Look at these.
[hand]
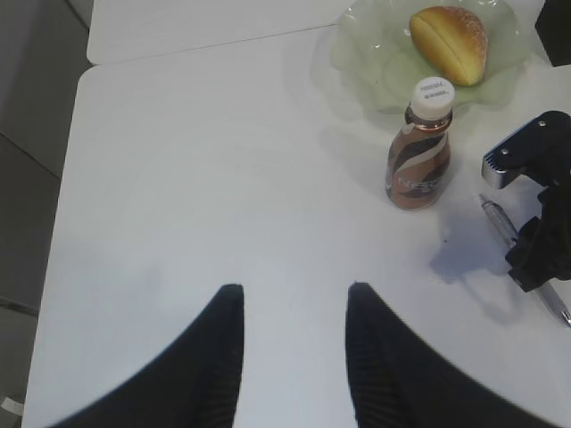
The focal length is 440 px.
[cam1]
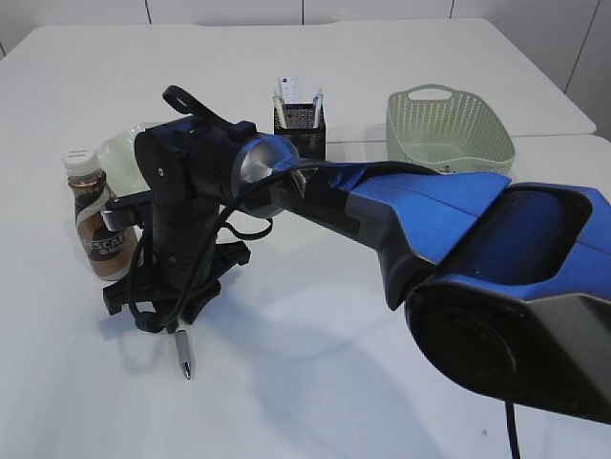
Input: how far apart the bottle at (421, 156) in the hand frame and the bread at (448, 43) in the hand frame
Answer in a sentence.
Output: Measured in 3D, the distance from the bottle at (421, 156) in the hand frame to the bread at (448, 43) in the hand frame is 7.6 inches.
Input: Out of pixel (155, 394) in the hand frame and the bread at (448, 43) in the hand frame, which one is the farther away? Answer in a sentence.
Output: Comparing pixel (155, 394) in the hand frame with the bread at (448, 43) in the hand frame, the object at greater depth is the bread at (448, 43) in the hand frame.
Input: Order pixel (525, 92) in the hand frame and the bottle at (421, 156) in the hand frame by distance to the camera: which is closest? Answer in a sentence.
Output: Between pixel (525, 92) in the hand frame and the bottle at (421, 156) in the hand frame, the one closer to the camera is the bottle at (421, 156) in the hand frame.
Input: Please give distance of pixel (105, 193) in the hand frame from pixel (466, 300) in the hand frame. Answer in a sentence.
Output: The 3D distance between pixel (105, 193) in the hand frame and pixel (466, 300) in the hand frame comes to 16.7 inches.
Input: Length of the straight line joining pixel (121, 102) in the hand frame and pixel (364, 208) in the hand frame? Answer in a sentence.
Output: Pixel (121, 102) in the hand frame and pixel (364, 208) in the hand frame sit about 14.3 inches from each other.
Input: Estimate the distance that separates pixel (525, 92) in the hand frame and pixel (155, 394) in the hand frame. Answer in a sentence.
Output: From pixel (525, 92) in the hand frame to pixel (155, 394) in the hand frame it is 22.1 inches.
